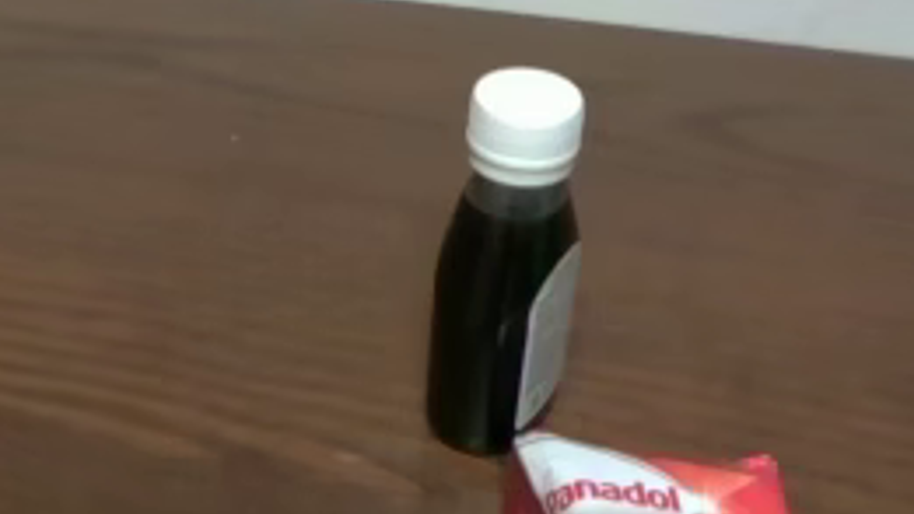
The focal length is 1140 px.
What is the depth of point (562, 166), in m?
0.299
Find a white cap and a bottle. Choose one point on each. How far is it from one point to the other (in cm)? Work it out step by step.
White cap: at (530, 106), depth ≈ 29.4 cm
Bottle: at (506, 277), depth ≈ 31.0 cm
Difference across the image ≈ 4.6 cm
Depth difference = 31.0 - 29.4 = 1.6 cm
Total distance = sqrt(difference across the image^2 + depth difference^2) = sqrt(4.6^2 + 1.6^2) = 4.9 cm
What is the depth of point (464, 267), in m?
0.314
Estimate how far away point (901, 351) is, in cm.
39.1
